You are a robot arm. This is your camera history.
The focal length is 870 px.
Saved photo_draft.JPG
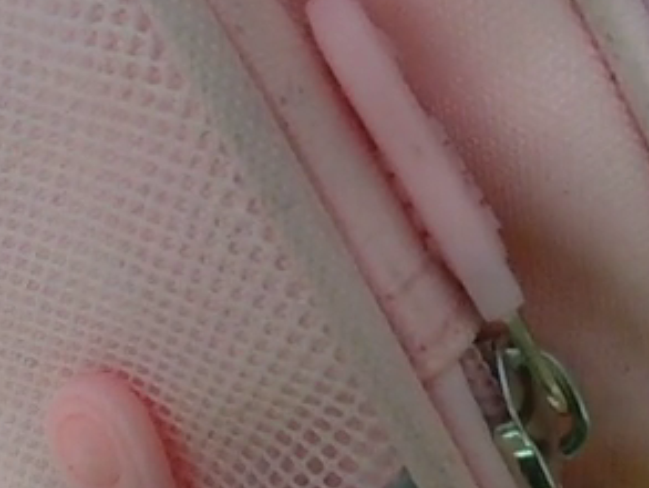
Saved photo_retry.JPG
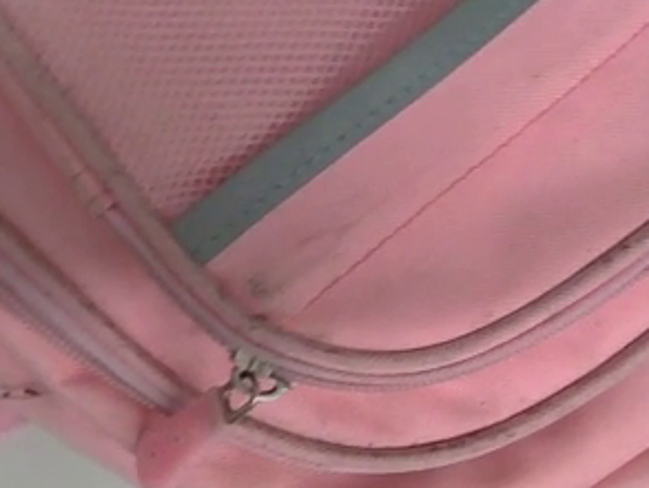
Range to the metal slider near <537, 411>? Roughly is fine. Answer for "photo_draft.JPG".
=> 73mm
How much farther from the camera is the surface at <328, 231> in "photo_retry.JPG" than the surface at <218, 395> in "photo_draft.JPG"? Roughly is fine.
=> 81mm
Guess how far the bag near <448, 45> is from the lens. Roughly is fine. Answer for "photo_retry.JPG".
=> 161mm
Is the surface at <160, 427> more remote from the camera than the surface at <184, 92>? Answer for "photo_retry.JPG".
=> Yes
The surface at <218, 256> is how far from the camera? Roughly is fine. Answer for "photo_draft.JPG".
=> 71mm
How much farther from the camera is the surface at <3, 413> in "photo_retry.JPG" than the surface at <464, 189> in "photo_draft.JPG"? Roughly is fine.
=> 182mm
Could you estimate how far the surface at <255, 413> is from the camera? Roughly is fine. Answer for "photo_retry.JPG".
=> 174mm
